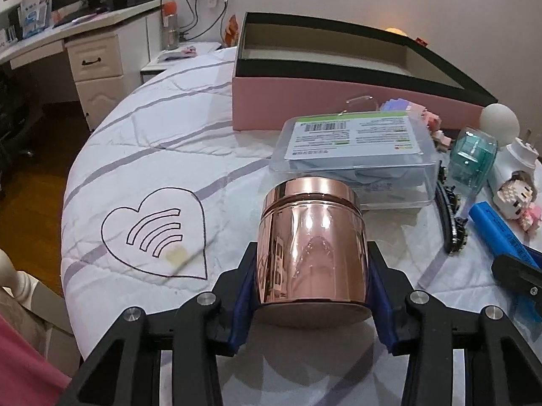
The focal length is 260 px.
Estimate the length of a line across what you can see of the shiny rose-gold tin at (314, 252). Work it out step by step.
True size: about 4.1 cm
Opposite edges: (257, 254), (367, 251)
Size in pixels = sqrt((367 - 257)^2 + (254 - 251)^2) = 110 px
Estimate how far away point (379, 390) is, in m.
0.083
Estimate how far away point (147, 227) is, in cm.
12.2
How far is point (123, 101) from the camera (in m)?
0.212
